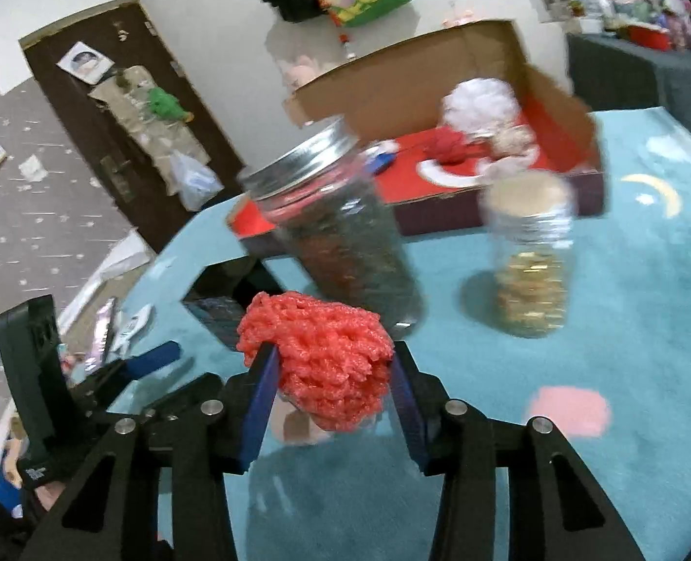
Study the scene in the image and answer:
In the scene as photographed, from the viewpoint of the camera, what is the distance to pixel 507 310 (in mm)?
142

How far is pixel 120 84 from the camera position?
93.6cm

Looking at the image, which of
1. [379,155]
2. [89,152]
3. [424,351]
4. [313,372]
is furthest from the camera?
[89,152]

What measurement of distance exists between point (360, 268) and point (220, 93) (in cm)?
175.8

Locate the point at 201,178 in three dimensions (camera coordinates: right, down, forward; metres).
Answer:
(-0.690, -0.489, 1.272)

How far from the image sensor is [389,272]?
153 mm

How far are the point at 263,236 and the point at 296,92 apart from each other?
289 mm

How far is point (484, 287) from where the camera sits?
0.179 meters

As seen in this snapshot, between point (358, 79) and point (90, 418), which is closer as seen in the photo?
point (90, 418)

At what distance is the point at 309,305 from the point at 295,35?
4.710ft

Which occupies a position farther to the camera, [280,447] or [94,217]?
[94,217]

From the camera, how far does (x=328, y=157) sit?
0.113 meters

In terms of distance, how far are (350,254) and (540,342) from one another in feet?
0.370

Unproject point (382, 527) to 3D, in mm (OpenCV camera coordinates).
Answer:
(19, 115, 104)

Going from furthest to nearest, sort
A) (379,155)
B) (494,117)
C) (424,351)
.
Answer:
(379,155), (494,117), (424,351)

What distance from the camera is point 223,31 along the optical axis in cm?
104.0

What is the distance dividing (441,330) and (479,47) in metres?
0.371

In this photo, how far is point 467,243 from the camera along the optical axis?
8.38 inches

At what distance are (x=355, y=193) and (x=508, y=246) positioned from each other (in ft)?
0.231

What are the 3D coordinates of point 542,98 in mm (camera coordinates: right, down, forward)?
(231, -207, 244)

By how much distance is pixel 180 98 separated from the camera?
1272 millimetres

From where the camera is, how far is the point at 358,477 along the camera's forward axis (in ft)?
0.423

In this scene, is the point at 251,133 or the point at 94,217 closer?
the point at 94,217
